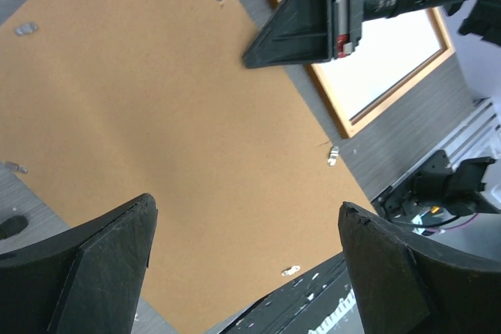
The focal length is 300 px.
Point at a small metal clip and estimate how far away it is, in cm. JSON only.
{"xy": [28, 28], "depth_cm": 27.7}
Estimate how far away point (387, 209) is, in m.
0.552
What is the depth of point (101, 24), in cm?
27.8
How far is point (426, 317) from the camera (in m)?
0.073
